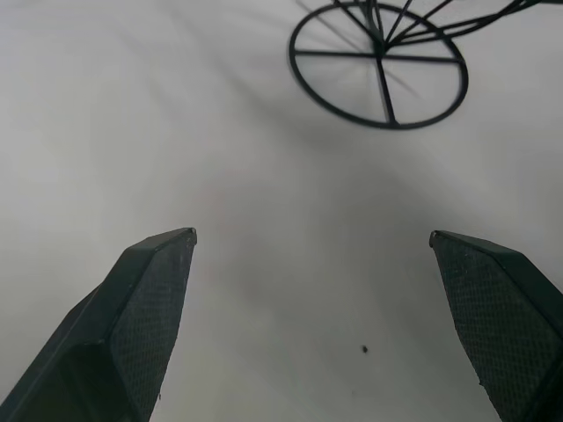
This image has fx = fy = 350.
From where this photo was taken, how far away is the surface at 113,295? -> approximately 6.4 cm
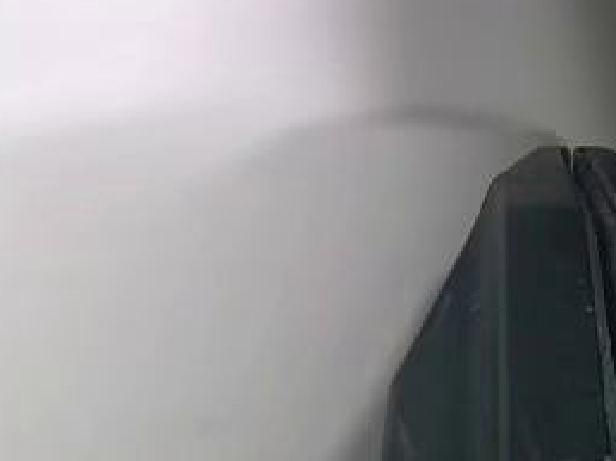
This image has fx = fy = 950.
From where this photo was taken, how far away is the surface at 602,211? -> approximately 7.3 cm
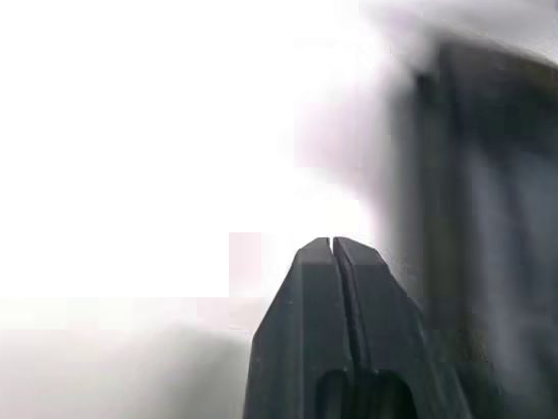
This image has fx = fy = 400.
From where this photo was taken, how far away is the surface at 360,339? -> approximately 6.0 cm
